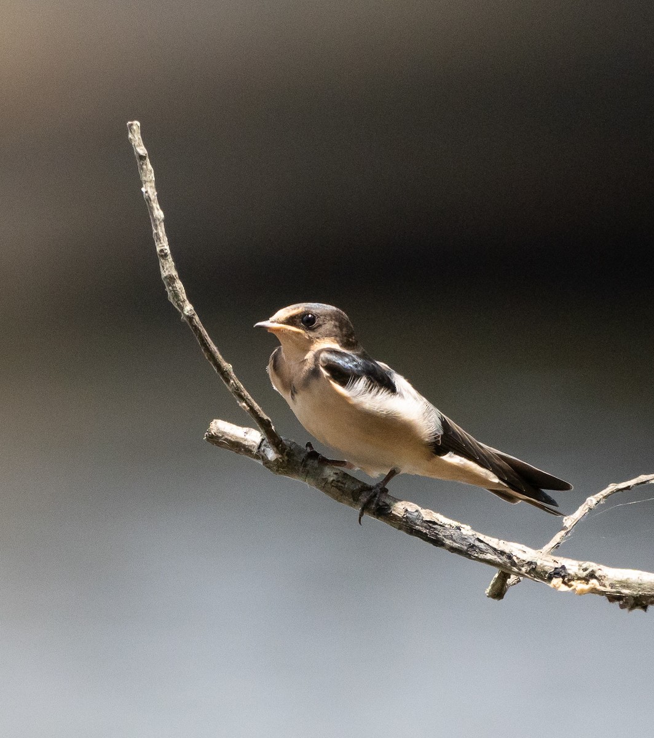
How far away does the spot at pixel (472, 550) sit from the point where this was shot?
444 millimetres

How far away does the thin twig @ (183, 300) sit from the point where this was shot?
421 millimetres

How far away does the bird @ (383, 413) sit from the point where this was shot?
452 millimetres

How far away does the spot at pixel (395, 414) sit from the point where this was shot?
454 millimetres

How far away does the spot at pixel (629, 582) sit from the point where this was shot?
440 millimetres

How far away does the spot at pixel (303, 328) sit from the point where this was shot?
454 millimetres

